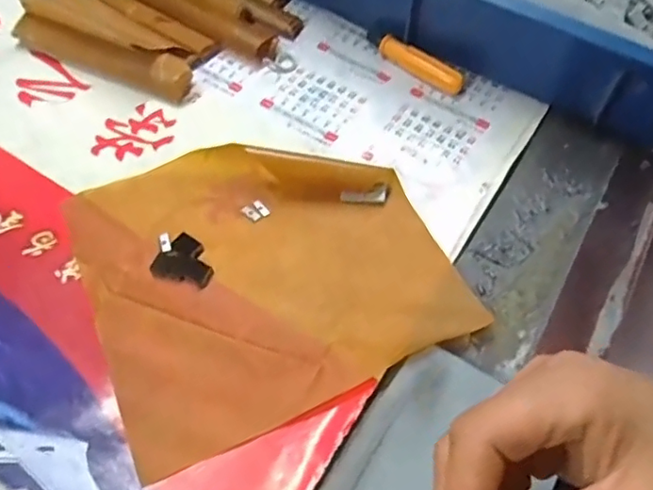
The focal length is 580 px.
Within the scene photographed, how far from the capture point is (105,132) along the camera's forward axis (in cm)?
39.5

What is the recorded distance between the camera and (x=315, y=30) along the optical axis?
0.453 metres

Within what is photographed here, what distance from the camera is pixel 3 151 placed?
0.384m

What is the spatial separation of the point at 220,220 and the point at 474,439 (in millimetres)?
224

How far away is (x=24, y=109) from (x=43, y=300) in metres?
0.149

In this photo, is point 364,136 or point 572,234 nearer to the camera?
point 572,234

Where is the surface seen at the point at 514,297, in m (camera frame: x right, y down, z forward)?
(0.111, 0.031, 0.338)

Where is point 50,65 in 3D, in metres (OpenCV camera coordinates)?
(-0.196, -0.128, 0.425)

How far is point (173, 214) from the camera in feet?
1.185

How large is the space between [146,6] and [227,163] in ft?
0.524

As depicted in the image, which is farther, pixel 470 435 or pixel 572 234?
pixel 572 234

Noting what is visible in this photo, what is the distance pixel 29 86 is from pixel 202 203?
16.0 centimetres

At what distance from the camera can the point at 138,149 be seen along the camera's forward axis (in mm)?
388

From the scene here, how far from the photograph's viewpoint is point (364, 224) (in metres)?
0.358

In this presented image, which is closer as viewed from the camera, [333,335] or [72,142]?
[333,335]

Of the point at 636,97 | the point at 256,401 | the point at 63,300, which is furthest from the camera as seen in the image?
the point at 636,97

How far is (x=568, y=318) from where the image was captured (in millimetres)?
327

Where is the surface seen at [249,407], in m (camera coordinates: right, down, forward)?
(-0.039, 0.082, 0.296)

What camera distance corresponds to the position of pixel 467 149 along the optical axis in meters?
0.393

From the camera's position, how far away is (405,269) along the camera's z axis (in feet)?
1.116

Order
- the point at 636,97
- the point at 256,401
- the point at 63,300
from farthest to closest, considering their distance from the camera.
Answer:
1. the point at 636,97
2. the point at 63,300
3. the point at 256,401

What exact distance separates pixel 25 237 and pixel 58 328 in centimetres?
6.5

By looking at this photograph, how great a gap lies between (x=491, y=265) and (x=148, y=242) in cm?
20.6
